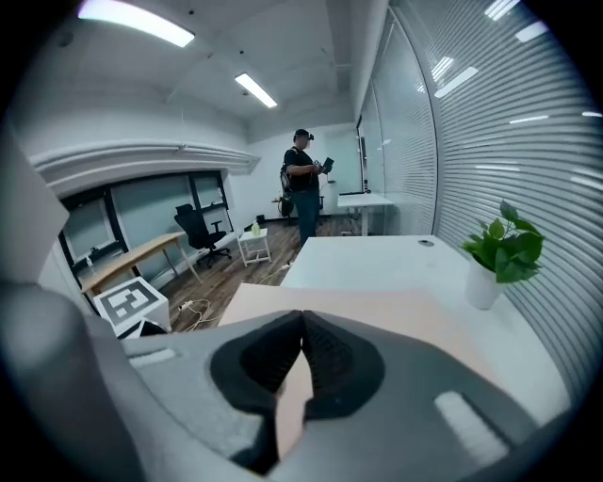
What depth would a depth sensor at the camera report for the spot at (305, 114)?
Approximately 3.14 metres.
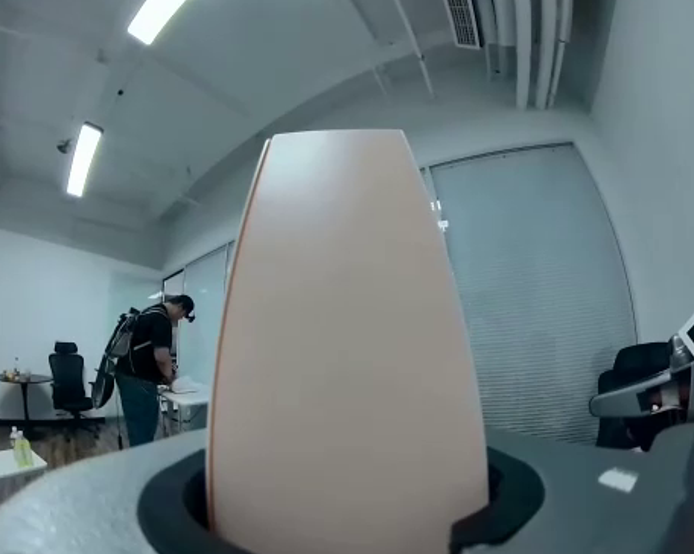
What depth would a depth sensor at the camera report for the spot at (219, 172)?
Approximately 2.97 metres.
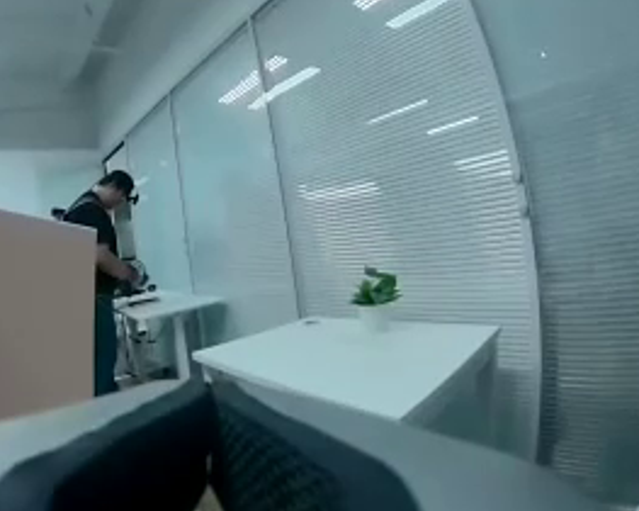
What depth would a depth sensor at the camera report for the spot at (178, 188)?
Approximately 2.66 metres.
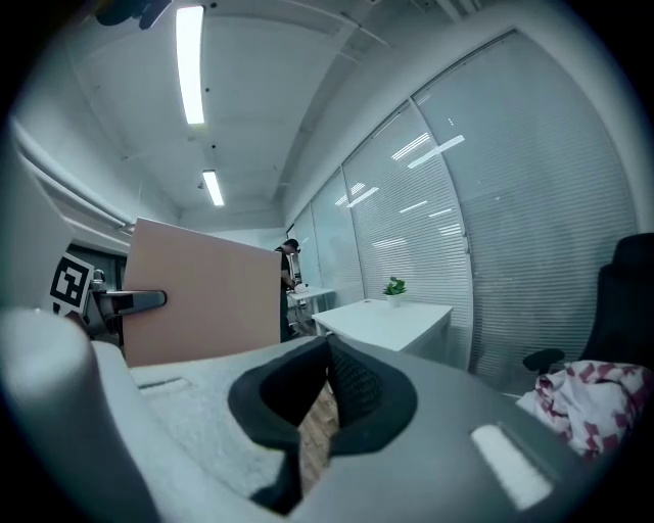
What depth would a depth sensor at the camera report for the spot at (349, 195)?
Approximately 1.76 metres.
